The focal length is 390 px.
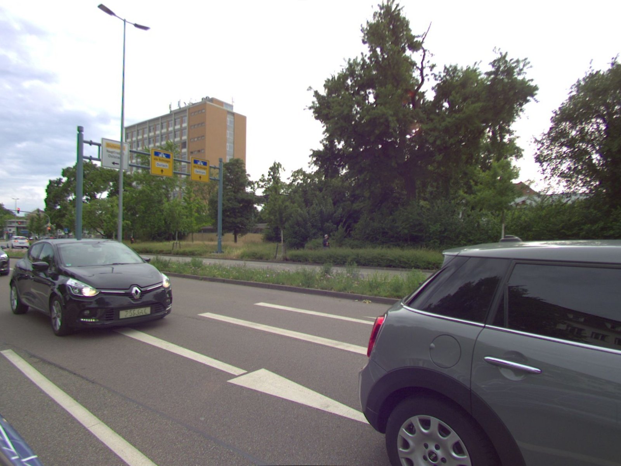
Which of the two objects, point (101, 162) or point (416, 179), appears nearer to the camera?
point (101, 162)

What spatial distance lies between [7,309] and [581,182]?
24.2m

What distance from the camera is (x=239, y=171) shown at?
47605 millimetres

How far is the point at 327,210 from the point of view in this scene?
38.8 metres

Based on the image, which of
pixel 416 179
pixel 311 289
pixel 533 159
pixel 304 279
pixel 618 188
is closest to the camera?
pixel 311 289

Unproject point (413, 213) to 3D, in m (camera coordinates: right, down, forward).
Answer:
(8.02, -1.48, 30.31)

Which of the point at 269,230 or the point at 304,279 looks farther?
the point at 269,230

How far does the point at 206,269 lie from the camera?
14.3 meters

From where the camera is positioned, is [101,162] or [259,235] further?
[259,235]

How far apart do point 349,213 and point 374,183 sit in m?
14.2

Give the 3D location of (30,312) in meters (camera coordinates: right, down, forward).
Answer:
(-5.58, 1.53, 7.62)

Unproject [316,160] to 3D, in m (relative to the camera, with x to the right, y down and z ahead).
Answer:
(0.44, -5.69, 31.34)

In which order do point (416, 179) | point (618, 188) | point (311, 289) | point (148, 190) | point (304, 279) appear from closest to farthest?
point (311, 289), point (304, 279), point (618, 188), point (416, 179), point (148, 190)

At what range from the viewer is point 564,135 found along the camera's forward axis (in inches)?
830

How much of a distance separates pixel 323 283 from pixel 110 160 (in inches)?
776

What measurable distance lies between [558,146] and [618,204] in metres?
4.38

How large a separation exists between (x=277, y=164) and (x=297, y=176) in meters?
8.37

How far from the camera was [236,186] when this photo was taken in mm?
47711

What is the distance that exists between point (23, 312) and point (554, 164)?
2493 centimetres

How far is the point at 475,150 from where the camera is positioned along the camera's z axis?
83.5 ft

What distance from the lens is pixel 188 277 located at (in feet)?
43.2

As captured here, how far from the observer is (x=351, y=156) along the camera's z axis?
3142 cm

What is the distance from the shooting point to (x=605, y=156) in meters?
20.6
